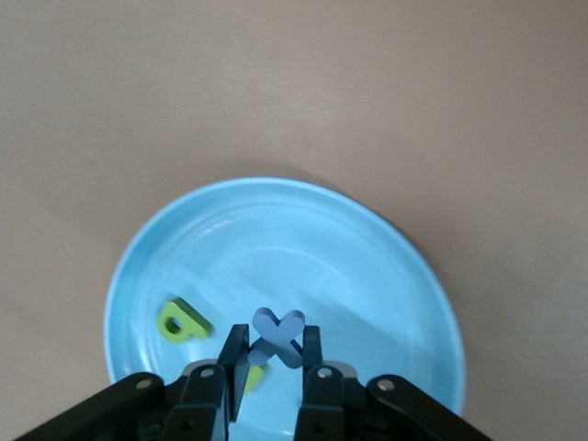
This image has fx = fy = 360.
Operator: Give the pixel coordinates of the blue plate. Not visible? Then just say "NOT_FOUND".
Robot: <368, 265>
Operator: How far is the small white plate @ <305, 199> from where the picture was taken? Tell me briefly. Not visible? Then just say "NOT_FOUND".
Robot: NOT_FOUND
